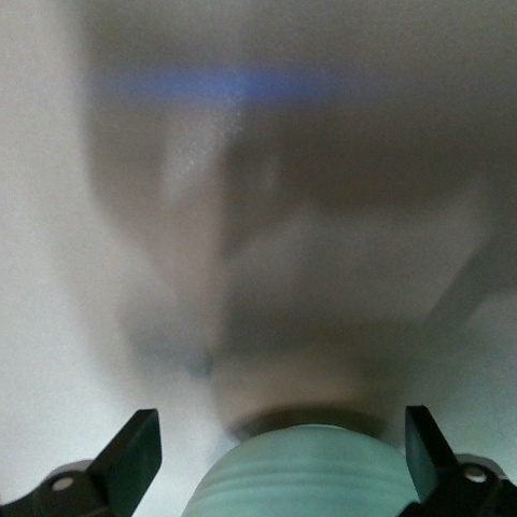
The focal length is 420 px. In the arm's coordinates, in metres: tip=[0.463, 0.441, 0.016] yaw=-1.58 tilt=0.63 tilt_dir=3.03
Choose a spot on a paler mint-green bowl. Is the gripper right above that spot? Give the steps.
Paler mint-green bowl: pixel (303, 471)
Going straight down, the gripper lands at: (288, 372)
Offset right in the picture ≈ 0.009 m
Offset up in the picture ≈ -0.013 m
Picture right, in the arm's axes = (cos(yaw), sin(yaw)) = (cos(-1.58), sin(-1.58)) = (-0.009, -1.000)
Picture up, in the arm's axes = (-sin(yaw), cos(yaw)) = (1.000, -0.009)
Move = offset right * picture right + offset up * picture up = 0.009 * (-0.009, -1.000) + (-0.013) * (1.000, -0.009) = (-0.013, -0.009) m
New position = tip + move = (0.463, 0.441) + (-0.013, -0.009) = (0.450, 0.432) m
Length of the move = sqrt((-0.013)^2 + (-0.009)^2) = 0.016 m
Lined up (within 0.02 m)? 0.016 < 0.02, so yes
